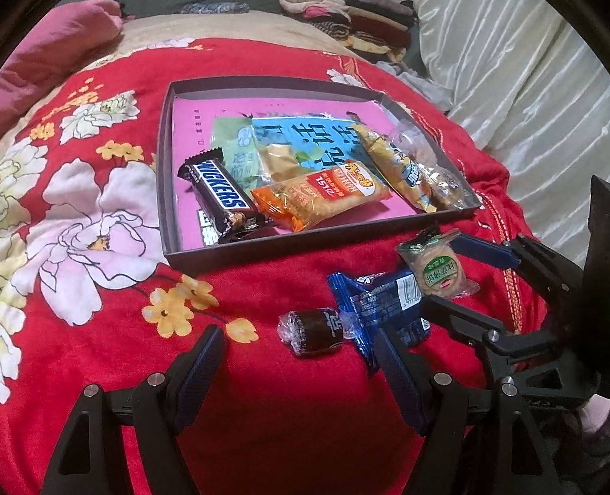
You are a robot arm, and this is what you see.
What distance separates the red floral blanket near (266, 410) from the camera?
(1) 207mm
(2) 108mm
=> (2)
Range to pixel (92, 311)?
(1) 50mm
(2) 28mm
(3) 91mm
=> (3)
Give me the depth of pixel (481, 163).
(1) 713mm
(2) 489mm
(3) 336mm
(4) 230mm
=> (3)
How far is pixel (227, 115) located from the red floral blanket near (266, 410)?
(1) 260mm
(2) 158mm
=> (1)
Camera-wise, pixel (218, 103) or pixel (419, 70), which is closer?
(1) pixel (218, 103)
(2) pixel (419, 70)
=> (1)
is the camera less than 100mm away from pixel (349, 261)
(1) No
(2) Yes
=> (1)
